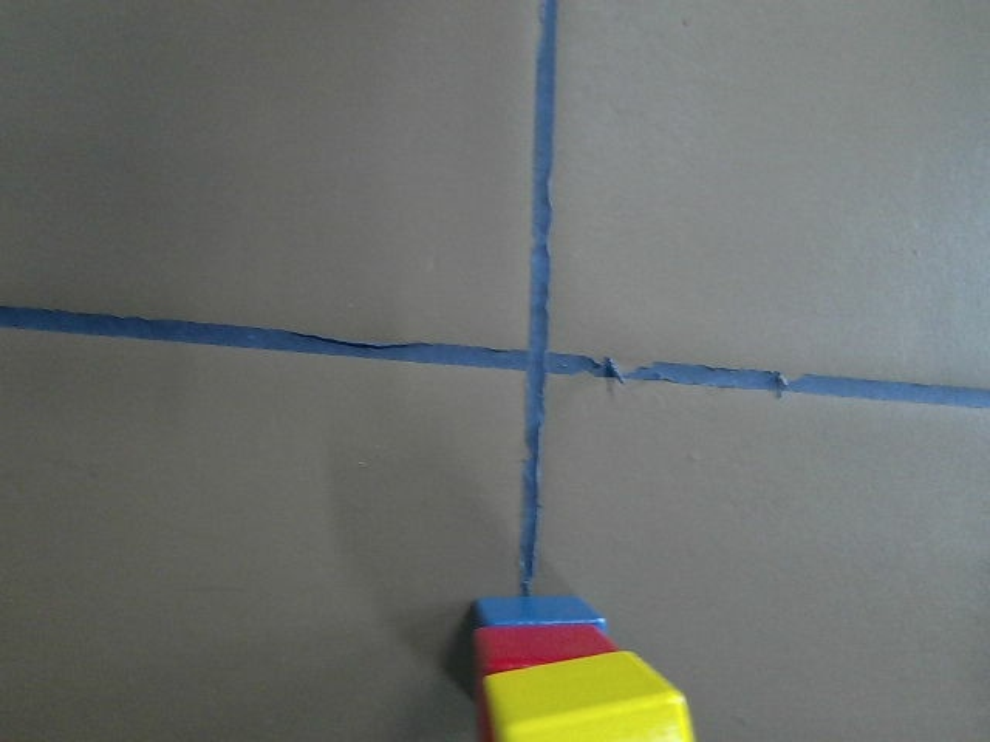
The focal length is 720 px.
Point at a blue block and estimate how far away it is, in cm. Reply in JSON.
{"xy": [537, 609], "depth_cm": 31.5}
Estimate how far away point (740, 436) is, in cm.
35.9
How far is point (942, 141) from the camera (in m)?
0.393
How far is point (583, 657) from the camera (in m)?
0.254
